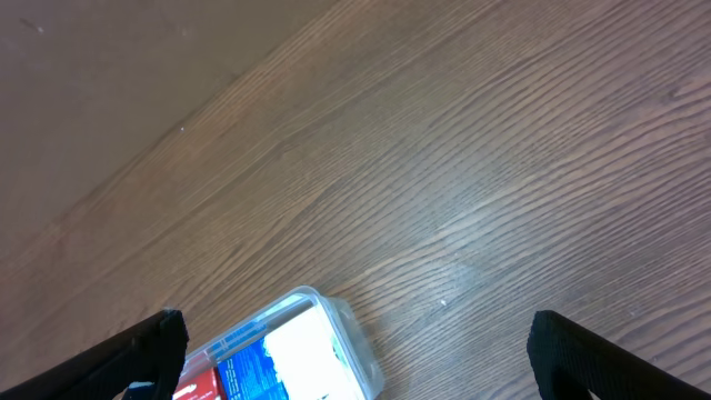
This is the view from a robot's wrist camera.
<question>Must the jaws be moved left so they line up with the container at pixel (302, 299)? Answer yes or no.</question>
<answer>Yes</answer>
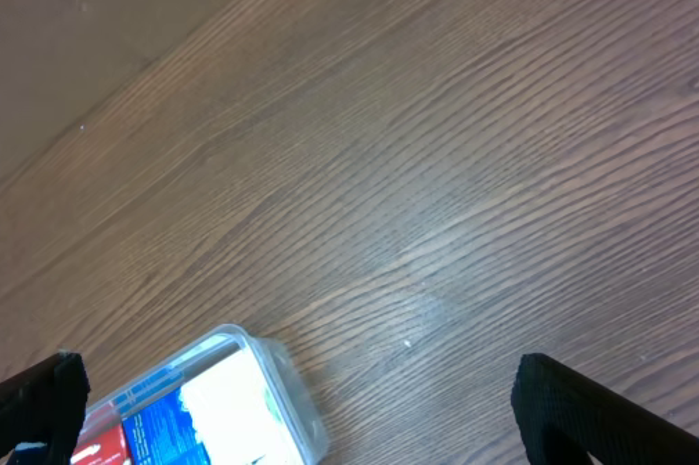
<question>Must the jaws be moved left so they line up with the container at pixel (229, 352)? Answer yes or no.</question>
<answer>Yes</answer>
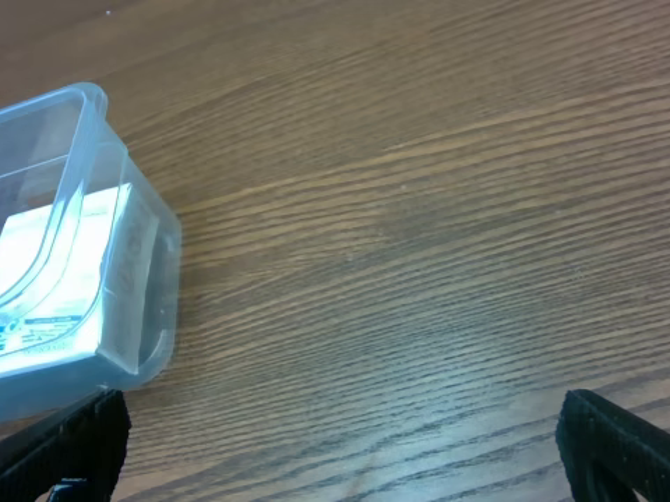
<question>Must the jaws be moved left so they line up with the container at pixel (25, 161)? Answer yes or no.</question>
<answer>Yes</answer>
